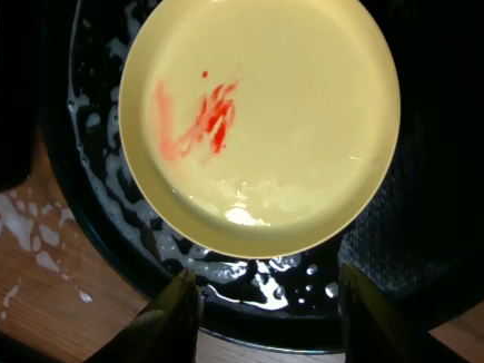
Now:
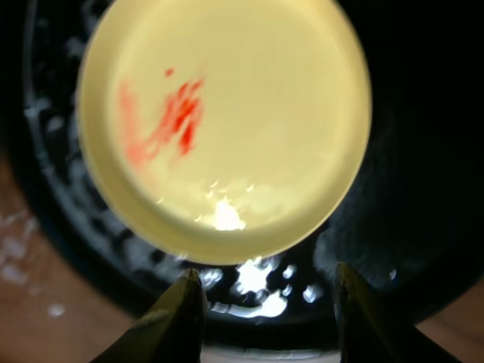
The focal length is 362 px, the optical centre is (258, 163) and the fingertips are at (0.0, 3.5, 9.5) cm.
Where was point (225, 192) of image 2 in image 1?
[254, 189]
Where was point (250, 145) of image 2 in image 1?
[281, 146]
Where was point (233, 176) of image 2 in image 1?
[262, 175]
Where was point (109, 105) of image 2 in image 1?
[146, 103]
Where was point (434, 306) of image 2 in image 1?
[451, 312]
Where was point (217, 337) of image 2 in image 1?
[236, 329]
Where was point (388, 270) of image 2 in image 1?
[410, 272]
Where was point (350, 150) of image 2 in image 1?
[378, 155]
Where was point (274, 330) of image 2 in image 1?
[292, 324]
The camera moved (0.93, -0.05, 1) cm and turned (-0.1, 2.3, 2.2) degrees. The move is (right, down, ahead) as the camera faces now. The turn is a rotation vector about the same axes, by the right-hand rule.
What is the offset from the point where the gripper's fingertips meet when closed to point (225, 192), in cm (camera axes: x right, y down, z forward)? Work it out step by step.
Match in image 1: (254, 189)
Lens distortion: small
Without the rotation = (254, 189) rotated by (0.1, -2.3, -2.2) degrees = (240, 189)
Disparity in x = 240 - 225 = 15 px
Pixels from centre = 240 - 258 = -18 px
Depth = (focal length * move right - pixels from centre * move ahead) / disparity = (362 * 0.93 - (-18) * 1) / 15 = (336.66 - (-18)) / 15 = 354.66 / 15 = 23.6 cm
Right of the camera = (x - centre x) * depth / focal length = (225 - 258) * 23.6 / 362 = -2.2 cm
Down from the camera = (y - centre y) * depth / focal length = (192 - 163) * 23.6 / 362 = 1.9 cm
Offset = (right, down, depth) - fingertips = (-2.2, 1.9, 23.6) - (0.0, 3.5, 9.5) = (-2.2, -1.6, 14.1) cm
Would closing now pinch that exact spot? no
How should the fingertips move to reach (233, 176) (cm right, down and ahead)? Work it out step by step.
Match in image 1: (262, 175)
Lens distortion: small
Without the rotation = (262, 175) rotated by (0.1, -2.3, -2.2) degrees = (248, 174)
Disparity in x = 248 - 233 = 15 px
Pixels from centre = 248 - 258 = -10 px
Depth = (focal length * move right - pixels from centre * move ahead) / disparity = (362 * 0.93 - (-10) * 1) / 15 = (336.66 - (-10)) / 15 = 346.66 / 15 = 23.1 cm
Right of the camera = (x - centre x) * depth / focal length = (233 - 258) * 23.1 / 362 = -1.6 cm
Down from the camera = (y - centre y) * depth / focal length = (176 - 163) * 23.1 / 362 = 0.8 cm
Offset = (right, down, depth) - fingertips = (-1.6, 0.8, 23.1) - (0.0, 3.5, 9.5) = (-1.6, -2.7, 13.6) cm
Would closing now pinch that exact spot? no
